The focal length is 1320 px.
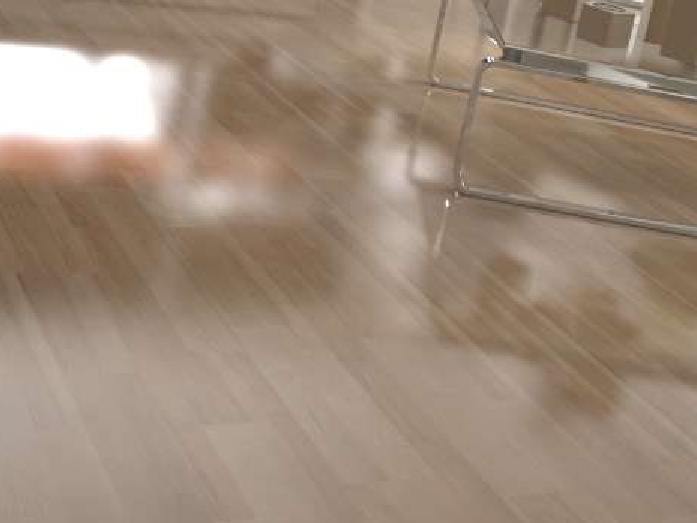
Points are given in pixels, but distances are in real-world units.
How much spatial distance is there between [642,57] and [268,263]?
773 mm

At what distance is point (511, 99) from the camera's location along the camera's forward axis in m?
2.72

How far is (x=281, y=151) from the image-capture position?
2109 millimetres

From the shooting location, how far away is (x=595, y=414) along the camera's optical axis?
4.85ft

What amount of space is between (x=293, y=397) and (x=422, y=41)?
1839 millimetres

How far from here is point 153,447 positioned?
1.25 meters

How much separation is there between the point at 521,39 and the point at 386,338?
27.0 inches

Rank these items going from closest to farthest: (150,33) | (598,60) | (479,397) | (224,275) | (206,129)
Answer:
(479,397)
(224,275)
(598,60)
(206,129)
(150,33)

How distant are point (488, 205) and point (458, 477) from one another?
0.81 metres

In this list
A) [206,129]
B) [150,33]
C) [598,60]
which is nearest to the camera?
[598,60]

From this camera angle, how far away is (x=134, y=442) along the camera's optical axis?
1.25 meters

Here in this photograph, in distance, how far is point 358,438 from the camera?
1.34 m

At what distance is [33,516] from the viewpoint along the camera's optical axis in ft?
3.70

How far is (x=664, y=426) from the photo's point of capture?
148cm

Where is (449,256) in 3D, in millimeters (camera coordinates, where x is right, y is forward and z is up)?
(138, 1826, 8)

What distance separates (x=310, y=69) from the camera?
8.62ft

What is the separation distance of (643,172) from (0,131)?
3.74 ft

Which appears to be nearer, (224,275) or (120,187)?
(224,275)

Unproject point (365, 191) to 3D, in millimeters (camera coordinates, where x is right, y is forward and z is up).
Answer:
(26, 2005, 104)

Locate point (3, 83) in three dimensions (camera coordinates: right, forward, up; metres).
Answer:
(-0.56, 2.16, 0.29)

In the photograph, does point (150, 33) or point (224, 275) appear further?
point (150, 33)

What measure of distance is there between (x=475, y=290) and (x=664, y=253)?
0.42 metres
